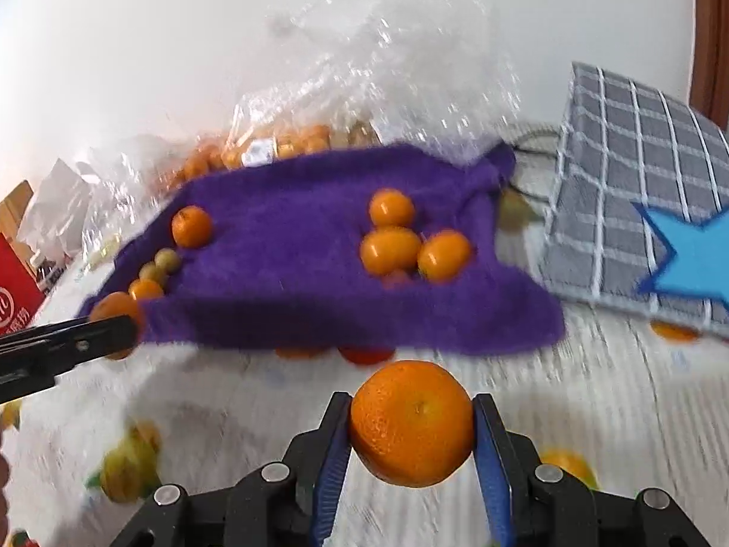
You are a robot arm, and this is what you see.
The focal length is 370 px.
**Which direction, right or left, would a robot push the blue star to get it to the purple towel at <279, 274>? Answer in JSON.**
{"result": "left"}

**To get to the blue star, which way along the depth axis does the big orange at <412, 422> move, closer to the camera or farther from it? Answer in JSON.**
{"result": "farther"}

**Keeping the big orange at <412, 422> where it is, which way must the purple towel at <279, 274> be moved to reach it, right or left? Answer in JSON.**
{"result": "right"}

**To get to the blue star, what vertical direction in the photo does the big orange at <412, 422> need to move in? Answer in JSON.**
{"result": "up"}

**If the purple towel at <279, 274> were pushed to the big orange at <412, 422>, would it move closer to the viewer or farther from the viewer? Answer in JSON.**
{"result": "closer"}

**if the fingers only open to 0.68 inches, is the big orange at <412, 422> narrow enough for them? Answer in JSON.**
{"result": false}

